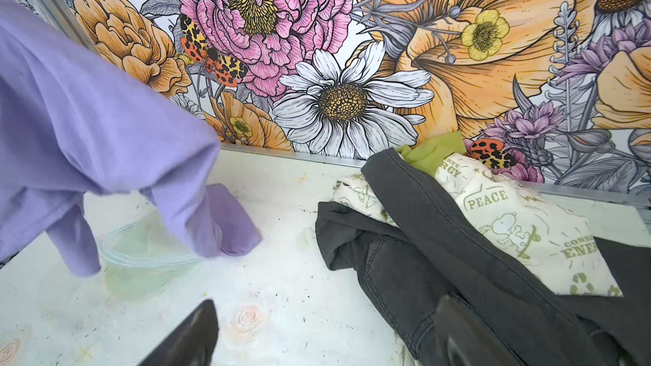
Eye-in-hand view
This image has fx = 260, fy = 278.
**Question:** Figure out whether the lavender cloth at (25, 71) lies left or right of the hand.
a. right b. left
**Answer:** b

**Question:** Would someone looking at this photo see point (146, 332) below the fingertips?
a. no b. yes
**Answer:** b

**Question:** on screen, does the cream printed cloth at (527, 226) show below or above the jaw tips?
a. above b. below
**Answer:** a

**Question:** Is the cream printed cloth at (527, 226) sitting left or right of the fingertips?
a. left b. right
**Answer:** b

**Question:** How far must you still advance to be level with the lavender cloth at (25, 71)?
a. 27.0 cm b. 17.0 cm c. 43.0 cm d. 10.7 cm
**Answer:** b

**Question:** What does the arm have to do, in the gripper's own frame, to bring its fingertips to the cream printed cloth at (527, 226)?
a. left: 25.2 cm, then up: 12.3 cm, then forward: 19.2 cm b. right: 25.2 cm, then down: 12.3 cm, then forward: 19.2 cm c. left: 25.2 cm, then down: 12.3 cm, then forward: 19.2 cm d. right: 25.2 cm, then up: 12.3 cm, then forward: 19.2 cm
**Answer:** b

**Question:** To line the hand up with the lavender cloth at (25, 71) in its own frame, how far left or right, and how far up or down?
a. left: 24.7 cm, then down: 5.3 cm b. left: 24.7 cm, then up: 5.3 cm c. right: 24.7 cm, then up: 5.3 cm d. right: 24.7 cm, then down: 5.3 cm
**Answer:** b

